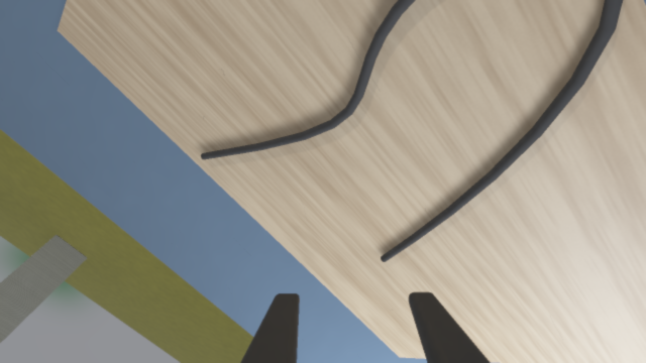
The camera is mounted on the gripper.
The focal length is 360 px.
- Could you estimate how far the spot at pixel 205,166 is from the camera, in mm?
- roughly 217 millimeters
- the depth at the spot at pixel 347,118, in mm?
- roughly 152 millimeters
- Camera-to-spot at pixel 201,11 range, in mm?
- roughly 145 millimeters
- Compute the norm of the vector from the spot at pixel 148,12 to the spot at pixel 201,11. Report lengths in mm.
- roughly 29 millimeters
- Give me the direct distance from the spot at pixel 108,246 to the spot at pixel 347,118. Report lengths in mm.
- roughly 2715 millimeters
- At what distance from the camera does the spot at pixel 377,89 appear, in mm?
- roughly 138 millimeters
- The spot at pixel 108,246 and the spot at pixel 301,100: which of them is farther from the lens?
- the spot at pixel 108,246
